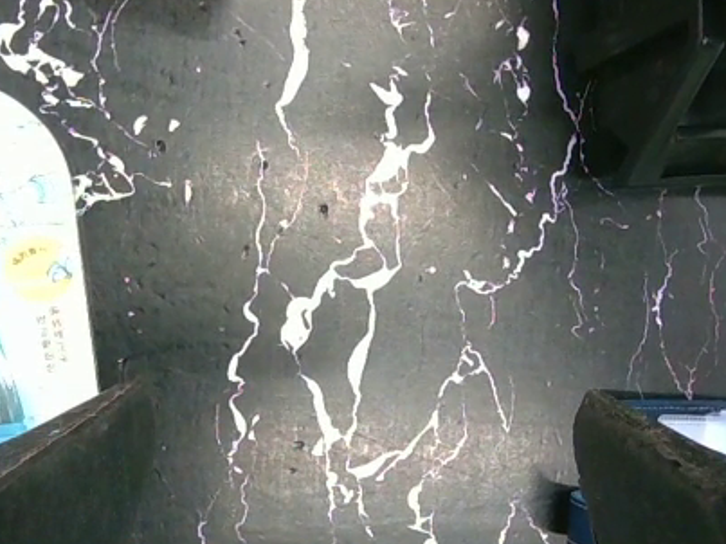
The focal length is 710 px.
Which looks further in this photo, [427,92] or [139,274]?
[427,92]

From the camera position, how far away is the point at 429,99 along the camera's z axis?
0.926 feet

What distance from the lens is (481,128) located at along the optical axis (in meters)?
0.287

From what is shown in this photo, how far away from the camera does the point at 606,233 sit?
0.983 ft

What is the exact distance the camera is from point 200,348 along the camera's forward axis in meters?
0.263

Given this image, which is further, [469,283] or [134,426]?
[469,283]

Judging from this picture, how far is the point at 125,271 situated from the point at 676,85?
7.92 inches

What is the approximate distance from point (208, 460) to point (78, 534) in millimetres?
157

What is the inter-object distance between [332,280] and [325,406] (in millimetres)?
49

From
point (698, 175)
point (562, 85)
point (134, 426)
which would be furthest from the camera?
point (562, 85)

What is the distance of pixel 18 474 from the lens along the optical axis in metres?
0.094

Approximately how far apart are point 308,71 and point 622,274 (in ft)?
0.509

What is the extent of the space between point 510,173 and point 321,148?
7.8 cm

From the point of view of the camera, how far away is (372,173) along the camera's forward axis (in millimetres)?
277

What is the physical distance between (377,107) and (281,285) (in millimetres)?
78

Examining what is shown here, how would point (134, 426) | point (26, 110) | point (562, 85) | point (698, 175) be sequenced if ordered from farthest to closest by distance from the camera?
point (562, 85) → point (698, 175) → point (26, 110) → point (134, 426)

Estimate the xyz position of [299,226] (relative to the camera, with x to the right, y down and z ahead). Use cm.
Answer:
(-2.4, -1.7, 27.1)

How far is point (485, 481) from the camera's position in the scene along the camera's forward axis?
28.8 cm

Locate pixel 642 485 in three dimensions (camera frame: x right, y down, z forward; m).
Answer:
(0.044, 0.034, 0.110)

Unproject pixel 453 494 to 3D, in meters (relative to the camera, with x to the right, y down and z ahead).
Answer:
(0.037, 0.091, 0.285)

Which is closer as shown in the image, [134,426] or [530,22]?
[134,426]

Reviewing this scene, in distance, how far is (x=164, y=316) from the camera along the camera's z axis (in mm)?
260

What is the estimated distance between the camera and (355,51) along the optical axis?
0.904 ft
